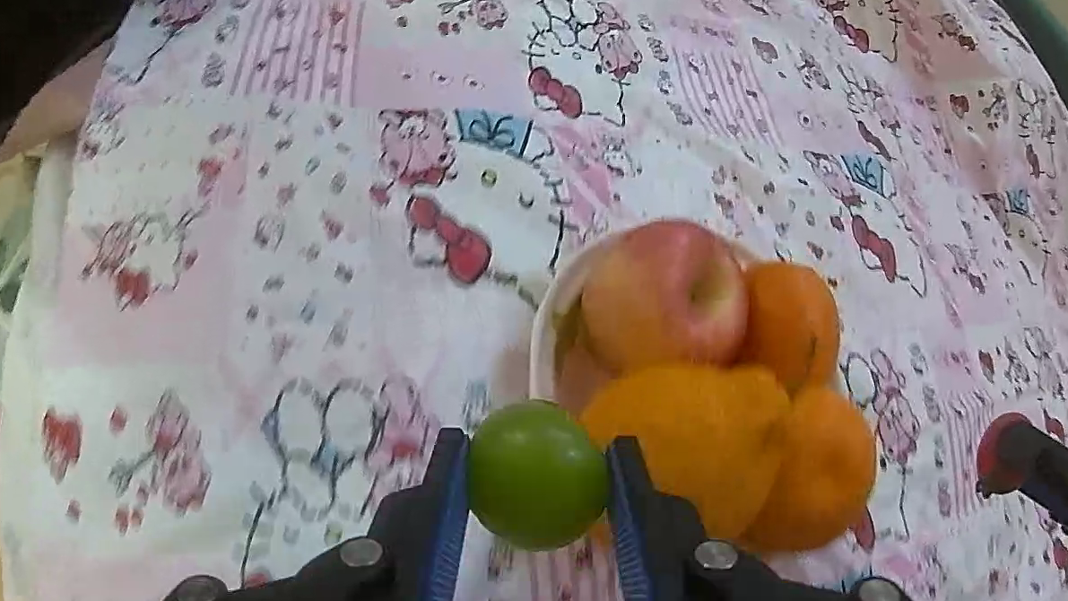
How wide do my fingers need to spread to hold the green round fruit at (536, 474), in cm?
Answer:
3.4 cm
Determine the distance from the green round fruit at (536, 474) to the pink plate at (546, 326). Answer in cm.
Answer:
16.0 cm
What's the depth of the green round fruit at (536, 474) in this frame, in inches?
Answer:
4.4 in
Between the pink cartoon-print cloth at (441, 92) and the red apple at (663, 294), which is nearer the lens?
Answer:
The red apple
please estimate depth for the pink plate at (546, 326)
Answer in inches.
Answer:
10.6 in
